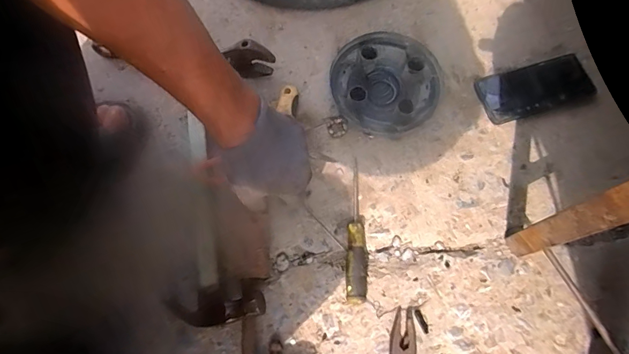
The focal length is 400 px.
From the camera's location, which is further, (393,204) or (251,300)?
(393,204)

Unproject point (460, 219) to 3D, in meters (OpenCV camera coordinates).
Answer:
(0.199, 0.057, 0.541)

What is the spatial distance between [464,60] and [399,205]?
0.863 ft

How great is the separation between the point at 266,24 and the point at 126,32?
1.403ft

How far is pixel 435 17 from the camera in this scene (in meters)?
0.657

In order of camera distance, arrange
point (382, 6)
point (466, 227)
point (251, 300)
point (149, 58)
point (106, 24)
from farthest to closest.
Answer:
point (382, 6) > point (466, 227) > point (251, 300) > point (149, 58) > point (106, 24)

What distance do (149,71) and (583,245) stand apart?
56.7 centimetres

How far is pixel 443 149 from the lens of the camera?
0.575m

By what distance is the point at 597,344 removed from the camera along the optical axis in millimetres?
483

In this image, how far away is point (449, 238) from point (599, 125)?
0.974ft

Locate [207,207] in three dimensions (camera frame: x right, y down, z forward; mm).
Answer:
(-146, 41, 539)

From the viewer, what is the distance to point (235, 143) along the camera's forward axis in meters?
0.361

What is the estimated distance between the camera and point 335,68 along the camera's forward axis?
591 millimetres

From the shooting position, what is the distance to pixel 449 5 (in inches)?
26.08

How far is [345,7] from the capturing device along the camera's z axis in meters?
0.657

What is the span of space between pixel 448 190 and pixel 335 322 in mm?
237

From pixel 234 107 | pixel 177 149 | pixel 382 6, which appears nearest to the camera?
pixel 234 107

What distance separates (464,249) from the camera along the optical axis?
540mm

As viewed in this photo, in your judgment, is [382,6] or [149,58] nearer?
[149,58]

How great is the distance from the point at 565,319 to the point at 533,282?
56 millimetres

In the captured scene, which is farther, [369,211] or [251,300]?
[369,211]

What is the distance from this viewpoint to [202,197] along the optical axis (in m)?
0.546

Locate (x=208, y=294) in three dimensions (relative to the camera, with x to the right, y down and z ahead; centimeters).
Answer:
(-13.0, 14.4, 48.7)
